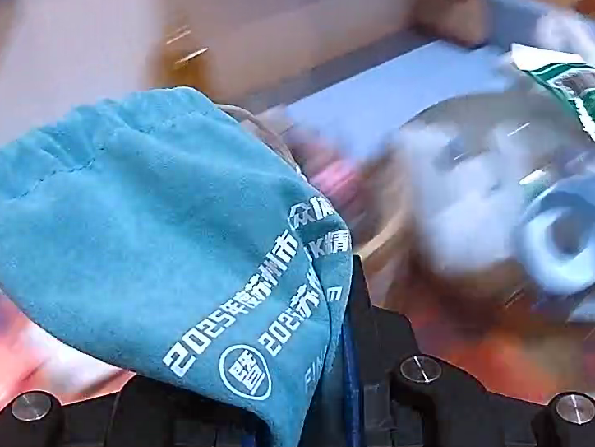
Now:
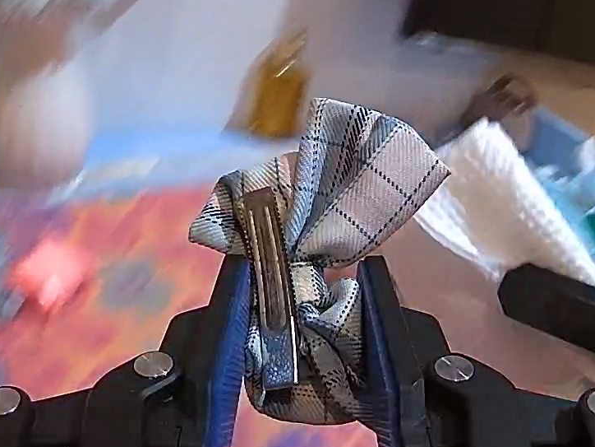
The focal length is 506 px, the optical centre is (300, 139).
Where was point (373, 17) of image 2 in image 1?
out of view
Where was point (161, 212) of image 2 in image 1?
hidden
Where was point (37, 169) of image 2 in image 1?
out of view
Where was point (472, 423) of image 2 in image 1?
on the gripper
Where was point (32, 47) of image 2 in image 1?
out of view
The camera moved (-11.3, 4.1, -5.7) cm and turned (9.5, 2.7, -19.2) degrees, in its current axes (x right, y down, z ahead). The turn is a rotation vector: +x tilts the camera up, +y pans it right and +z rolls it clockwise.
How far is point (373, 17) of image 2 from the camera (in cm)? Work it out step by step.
In image 1: out of view, so can't triangulate
Depth by eye ≈ 62.4 cm
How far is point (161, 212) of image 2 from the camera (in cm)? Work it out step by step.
In image 1: hidden, so can't triangulate
Depth by eye ≈ 41.6 cm
